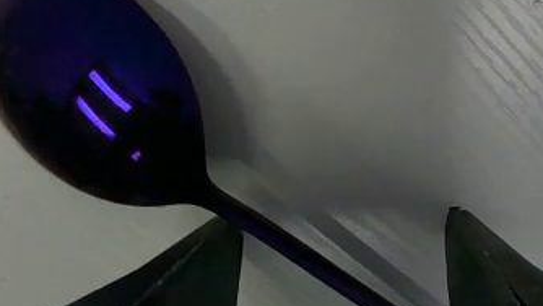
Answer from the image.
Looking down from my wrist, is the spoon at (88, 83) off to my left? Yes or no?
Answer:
yes
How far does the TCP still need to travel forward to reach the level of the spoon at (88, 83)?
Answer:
0.6 centimetres in the pointing direction.
